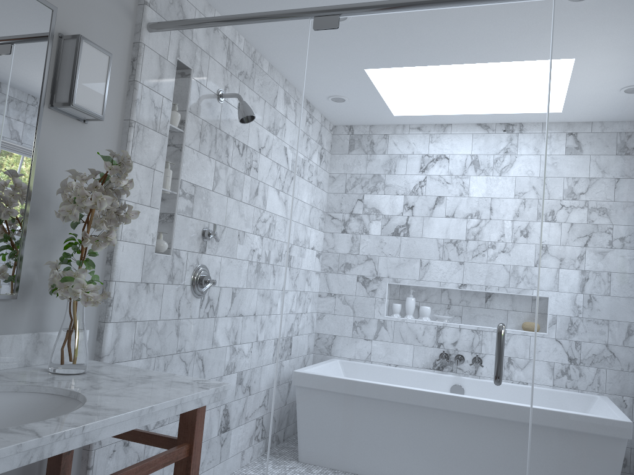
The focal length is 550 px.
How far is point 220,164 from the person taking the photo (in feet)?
19.0

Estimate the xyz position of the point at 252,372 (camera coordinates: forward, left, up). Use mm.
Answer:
(5089, 594, -1248)

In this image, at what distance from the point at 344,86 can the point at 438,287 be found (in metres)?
2.65

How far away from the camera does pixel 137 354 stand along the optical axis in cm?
463

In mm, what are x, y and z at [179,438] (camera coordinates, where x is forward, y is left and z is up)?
(1731, 434, -635)

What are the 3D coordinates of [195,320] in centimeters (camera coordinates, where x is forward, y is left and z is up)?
(492, 108, -74)

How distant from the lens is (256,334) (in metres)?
5.25

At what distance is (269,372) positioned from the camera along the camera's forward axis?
17.2 feet

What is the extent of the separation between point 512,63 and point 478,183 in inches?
64.3

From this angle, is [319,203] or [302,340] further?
[319,203]

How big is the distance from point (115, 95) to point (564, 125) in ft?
18.7

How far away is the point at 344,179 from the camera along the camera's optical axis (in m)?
6.82

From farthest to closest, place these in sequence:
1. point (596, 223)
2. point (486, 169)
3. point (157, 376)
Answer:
1. point (486, 169)
2. point (596, 223)
3. point (157, 376)

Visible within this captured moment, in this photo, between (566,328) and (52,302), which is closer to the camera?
(52,302)

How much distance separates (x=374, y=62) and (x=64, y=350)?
535cm

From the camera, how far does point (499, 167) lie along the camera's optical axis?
20.9 feet

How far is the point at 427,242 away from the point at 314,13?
4.41 m

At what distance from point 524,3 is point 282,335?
4.22 m

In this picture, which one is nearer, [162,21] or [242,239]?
[162,21]

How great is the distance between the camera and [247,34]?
651 cm

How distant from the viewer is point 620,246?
5.74 m

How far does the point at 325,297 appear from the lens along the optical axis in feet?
20.3

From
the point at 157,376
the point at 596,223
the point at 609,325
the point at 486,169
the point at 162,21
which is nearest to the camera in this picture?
the point at 157,376
